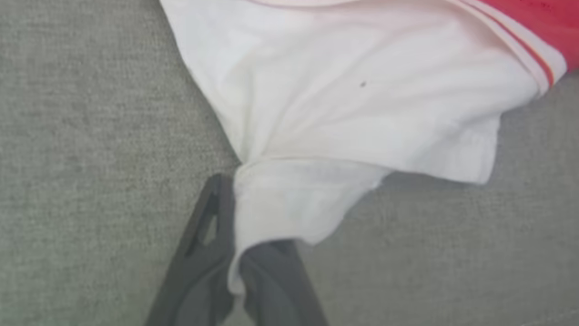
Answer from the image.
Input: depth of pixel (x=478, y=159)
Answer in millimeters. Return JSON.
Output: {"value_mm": 168}
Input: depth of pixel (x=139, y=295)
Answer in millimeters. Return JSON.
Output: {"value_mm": 124}
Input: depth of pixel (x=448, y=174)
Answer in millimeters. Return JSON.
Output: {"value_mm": 162}
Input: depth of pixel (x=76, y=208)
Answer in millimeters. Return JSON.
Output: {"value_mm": 123}
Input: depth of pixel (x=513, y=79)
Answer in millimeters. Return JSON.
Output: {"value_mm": 168}
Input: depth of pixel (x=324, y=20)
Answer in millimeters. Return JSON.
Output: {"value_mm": 159}
